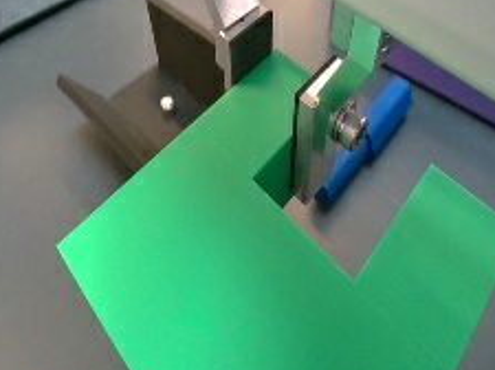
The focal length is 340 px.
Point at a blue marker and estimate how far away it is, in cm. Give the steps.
Location: (390, 106)
Opposite edges: (323, 206), (406, 82)
Apparent size = √((406 - 323)² + (206 - 82)²) = 149 px
Real size ≈ 9.9 cm
Distance = focal length × real size / apparent size = 340 × 9.9 / 149 = 22.6 cm
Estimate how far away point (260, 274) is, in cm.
10.6
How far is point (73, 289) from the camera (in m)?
0.197
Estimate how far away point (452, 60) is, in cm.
6.5
